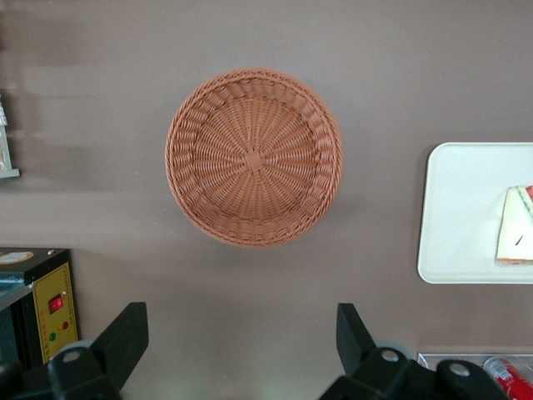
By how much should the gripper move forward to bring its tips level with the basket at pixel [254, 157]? 0.425 metres more.
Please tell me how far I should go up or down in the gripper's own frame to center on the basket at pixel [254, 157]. Move 0.065 metres up.
